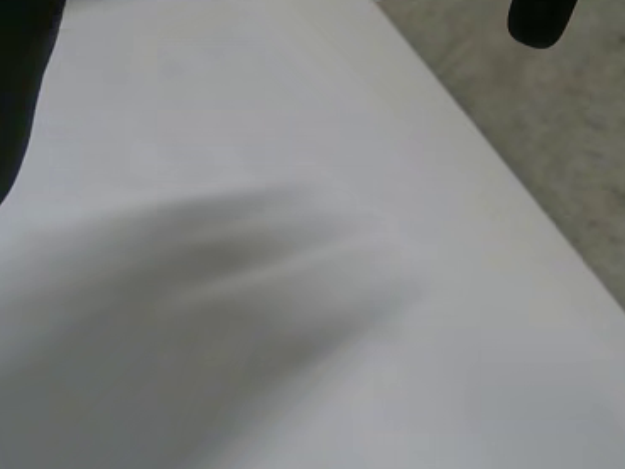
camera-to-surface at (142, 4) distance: 0.361 m
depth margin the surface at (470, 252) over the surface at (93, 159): 0.167 m
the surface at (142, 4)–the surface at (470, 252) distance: 0.251 m
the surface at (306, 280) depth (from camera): 0.305 m
